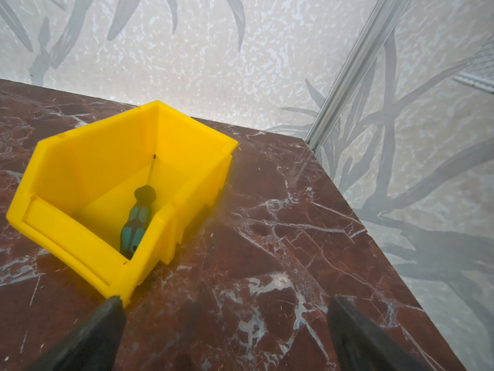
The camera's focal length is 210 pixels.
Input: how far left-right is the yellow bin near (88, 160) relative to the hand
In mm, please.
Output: 142 to the left
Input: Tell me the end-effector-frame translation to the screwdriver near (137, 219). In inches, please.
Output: 3.4 to the left, 1.1 down, 4.1 forward
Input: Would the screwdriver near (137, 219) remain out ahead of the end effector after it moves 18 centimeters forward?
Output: no
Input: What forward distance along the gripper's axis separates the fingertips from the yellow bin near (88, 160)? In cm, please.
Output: 13.7
